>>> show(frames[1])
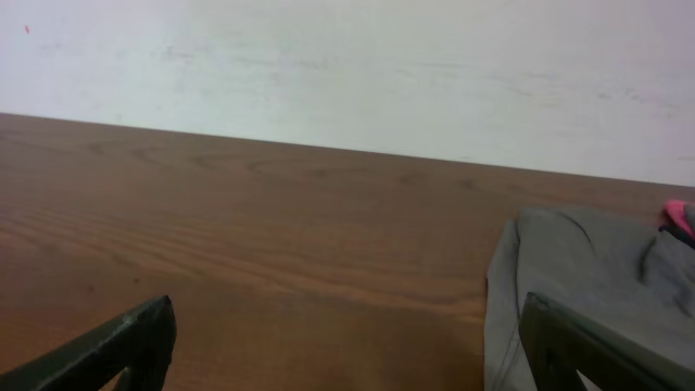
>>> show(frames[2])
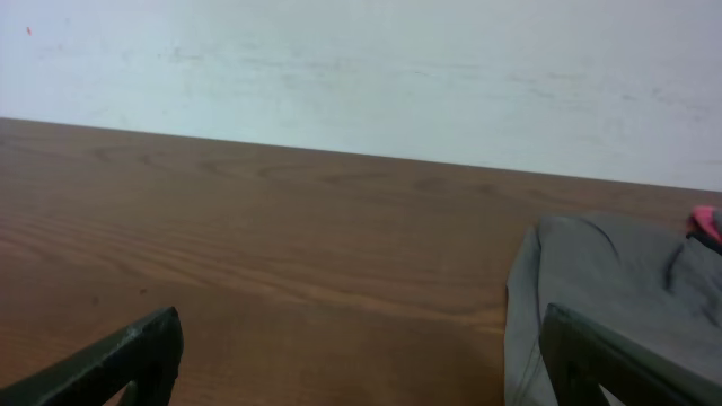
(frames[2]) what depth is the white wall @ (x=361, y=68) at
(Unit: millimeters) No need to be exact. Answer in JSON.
{"result_mm": 556}
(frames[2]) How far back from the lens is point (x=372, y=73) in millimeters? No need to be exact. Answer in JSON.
{"result_mm": 556}
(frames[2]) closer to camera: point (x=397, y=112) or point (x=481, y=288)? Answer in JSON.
{"result": "point (x=481, y=288)"}
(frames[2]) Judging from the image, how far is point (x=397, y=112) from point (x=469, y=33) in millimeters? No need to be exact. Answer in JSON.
{"result_mm": 149}
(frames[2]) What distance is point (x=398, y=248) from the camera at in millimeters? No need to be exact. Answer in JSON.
{"result_mm": 402}
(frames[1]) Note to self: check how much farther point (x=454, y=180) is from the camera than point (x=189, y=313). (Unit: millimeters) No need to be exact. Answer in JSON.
{"result_mm": 232}
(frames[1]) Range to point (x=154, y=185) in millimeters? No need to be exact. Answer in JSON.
{"result_mm": 492}
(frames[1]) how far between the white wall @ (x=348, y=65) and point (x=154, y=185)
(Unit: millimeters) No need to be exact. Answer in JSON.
{"result_mm": 338}
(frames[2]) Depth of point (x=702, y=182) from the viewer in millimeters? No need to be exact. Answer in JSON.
{"result_mm": 543}
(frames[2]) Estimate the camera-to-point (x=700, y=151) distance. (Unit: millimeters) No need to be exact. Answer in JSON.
{"result_mm": 524}
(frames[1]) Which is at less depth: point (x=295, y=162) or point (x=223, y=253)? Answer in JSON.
{"result": "point (x=223, y=253)"}
